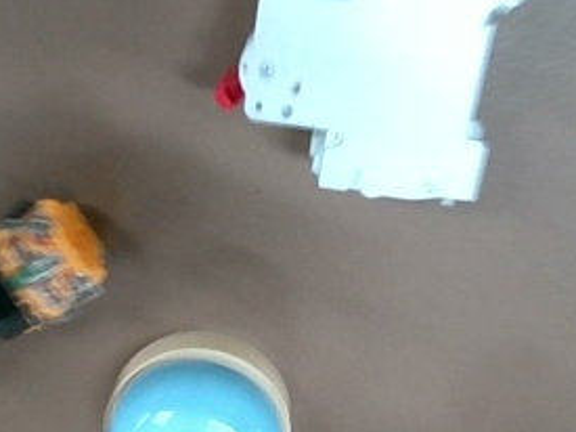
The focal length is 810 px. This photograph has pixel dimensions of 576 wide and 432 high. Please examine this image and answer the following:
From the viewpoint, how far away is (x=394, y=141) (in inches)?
8.73

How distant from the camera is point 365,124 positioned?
0.723ft

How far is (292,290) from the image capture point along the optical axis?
27.4cm

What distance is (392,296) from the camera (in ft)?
0.901

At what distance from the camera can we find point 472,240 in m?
0.268

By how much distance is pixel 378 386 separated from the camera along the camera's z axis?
0.285 metres

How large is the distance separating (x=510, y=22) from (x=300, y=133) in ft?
0.229

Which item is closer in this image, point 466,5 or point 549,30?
point 466,5

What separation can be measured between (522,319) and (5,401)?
7.20 inches

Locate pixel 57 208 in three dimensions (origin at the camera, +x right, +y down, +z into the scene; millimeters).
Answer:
(-72, -2, 247)

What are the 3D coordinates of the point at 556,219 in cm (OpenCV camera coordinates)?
(8.4, 0.1, 26.6)

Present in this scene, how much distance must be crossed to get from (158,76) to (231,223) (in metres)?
0.053

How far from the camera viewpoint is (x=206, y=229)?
0.267 metres

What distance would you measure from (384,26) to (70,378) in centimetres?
16.5

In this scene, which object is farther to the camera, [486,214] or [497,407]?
[497,407]

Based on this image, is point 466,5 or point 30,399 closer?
point 466,5

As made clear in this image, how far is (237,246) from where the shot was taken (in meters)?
0.268

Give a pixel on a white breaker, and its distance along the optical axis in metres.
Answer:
(390, 49), 0.214 metres
